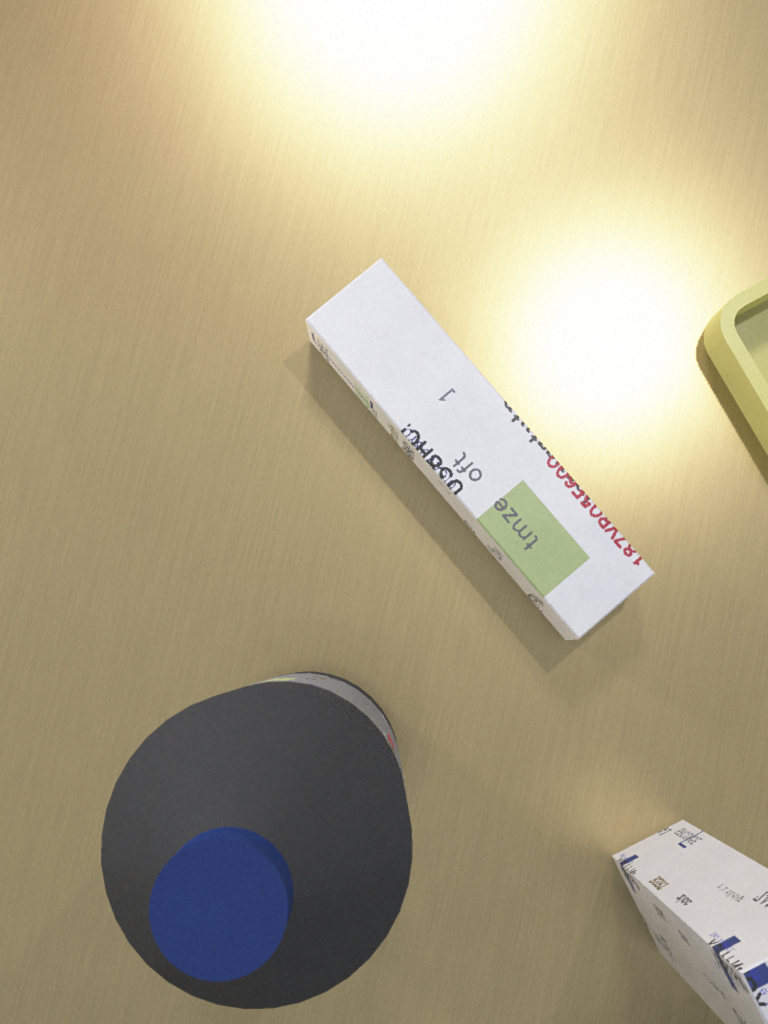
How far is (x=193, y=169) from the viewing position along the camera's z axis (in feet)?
1.951

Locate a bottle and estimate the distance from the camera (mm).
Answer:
(261, 841), 264 mm

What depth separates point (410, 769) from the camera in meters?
0.561

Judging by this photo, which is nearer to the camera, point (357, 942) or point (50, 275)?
point (357, 942)

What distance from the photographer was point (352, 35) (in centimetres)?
60.3

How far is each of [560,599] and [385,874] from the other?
236 millimetres

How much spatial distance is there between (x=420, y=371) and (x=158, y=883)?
33.1 centimetres

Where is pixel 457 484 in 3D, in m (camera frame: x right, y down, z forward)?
(0.034, -0.013, 0.537)

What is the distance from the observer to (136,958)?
1.808 ft

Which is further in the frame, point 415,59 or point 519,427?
point 415,59

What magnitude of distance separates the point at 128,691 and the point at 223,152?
274 mm

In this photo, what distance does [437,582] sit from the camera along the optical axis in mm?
571

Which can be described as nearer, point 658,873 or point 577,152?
point 658,873

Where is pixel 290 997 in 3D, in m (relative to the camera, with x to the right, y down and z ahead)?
(-0.025, 0.132, 0.319)

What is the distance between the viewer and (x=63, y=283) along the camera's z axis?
1.928ft

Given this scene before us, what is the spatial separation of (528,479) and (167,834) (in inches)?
11.51

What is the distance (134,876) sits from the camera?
0.987 ft

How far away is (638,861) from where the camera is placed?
52.6 centimetres
